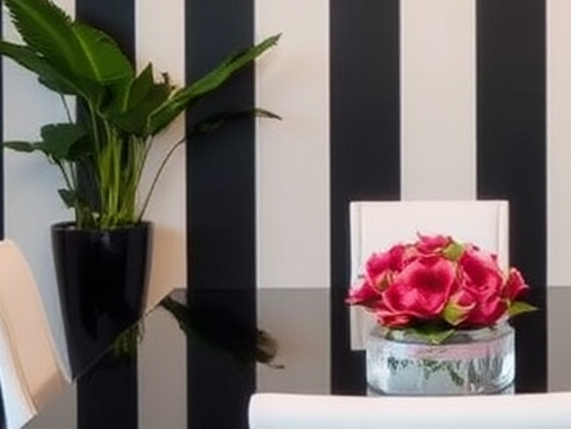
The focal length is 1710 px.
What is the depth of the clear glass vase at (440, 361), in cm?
234.8
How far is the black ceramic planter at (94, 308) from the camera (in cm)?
451.6
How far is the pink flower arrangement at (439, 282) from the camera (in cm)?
233.4
